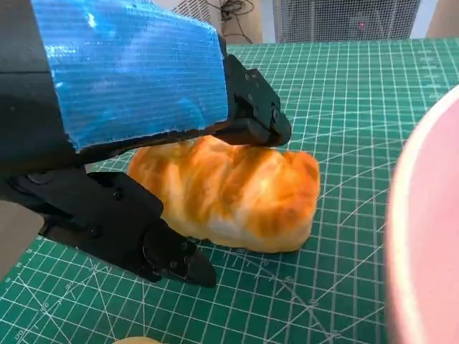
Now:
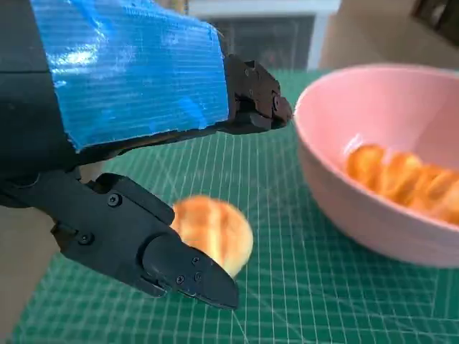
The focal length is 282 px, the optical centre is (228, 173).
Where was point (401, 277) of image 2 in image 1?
out of view
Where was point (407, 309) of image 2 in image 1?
out of view
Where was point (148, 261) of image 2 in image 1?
on the gripper
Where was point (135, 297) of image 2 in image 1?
out of view
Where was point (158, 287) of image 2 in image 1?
on the gripper
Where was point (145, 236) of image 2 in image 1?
on the gripper
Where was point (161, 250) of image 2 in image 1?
on the gripper
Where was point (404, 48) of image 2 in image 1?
out of view
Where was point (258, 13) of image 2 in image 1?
out of view
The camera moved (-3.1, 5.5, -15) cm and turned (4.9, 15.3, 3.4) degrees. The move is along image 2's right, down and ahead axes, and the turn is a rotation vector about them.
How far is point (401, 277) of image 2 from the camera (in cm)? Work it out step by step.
Same point in image 1: out of view, so can't triangulate
Depth by eye ≈ 21.7 cm
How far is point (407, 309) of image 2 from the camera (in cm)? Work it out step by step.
Same point in image 1: out of view, so can't triangulate
Depth by eye ≈ 20.0 cm
